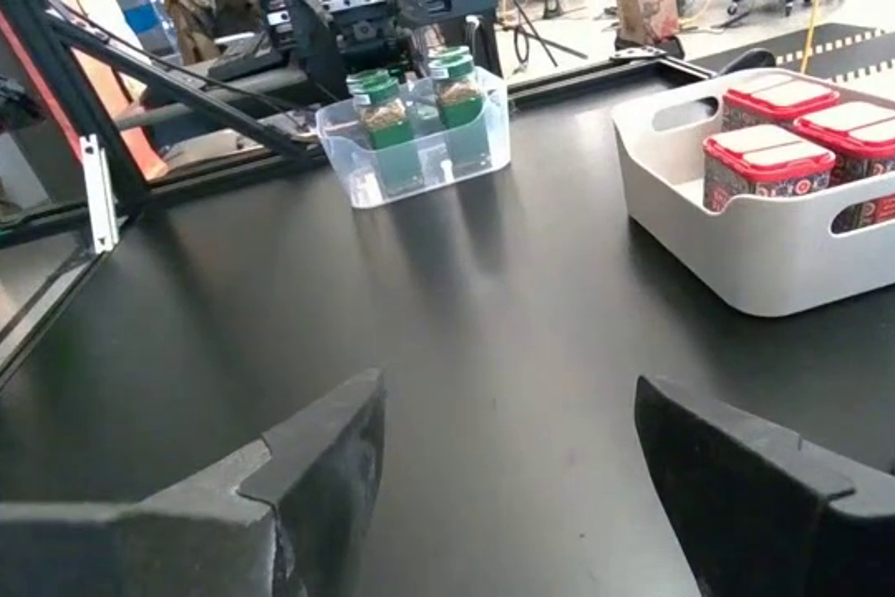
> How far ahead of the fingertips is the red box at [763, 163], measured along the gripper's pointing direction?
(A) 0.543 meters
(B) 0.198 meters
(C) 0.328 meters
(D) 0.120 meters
B
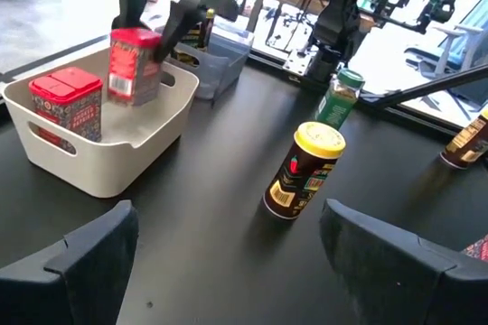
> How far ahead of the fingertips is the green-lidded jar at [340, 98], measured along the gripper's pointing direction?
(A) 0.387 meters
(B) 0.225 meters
A
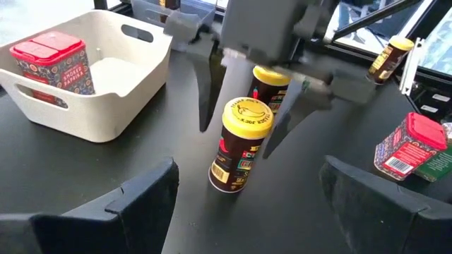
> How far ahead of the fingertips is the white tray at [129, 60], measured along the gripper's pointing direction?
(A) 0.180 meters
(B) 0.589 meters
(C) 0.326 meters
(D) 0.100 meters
C
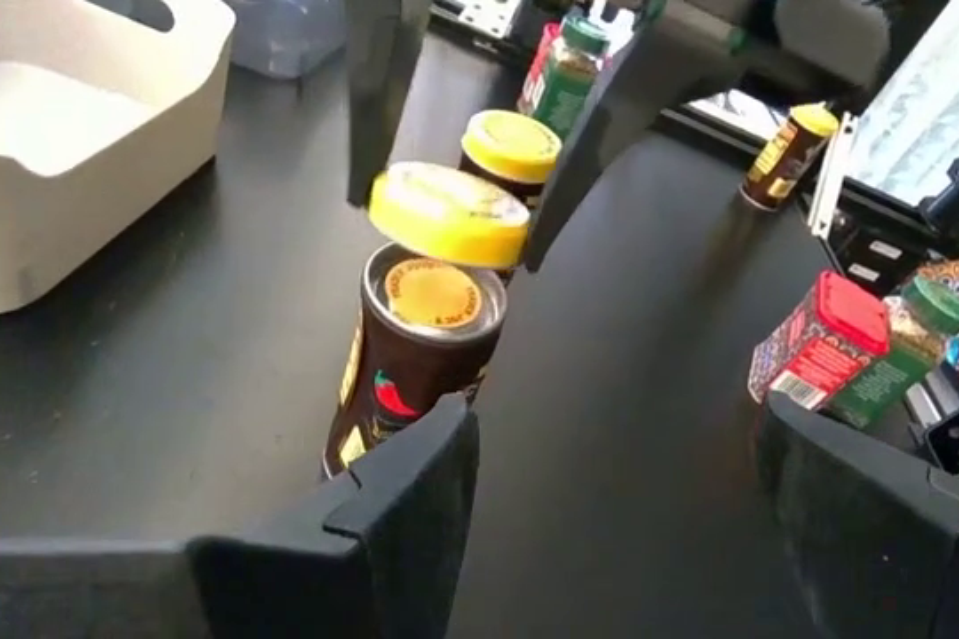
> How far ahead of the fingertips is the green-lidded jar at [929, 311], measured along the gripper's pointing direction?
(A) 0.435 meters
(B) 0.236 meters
B
